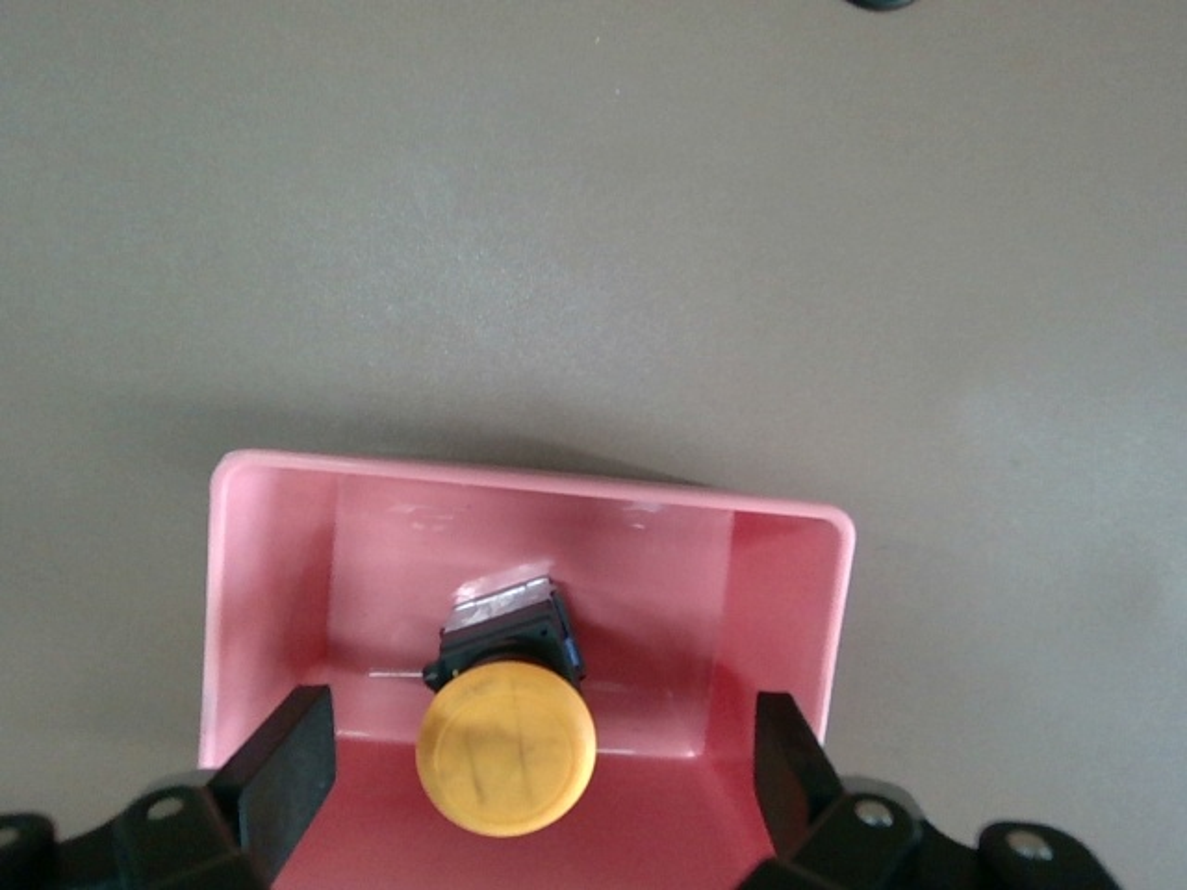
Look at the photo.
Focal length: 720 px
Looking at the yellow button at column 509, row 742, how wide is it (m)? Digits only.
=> 0.04
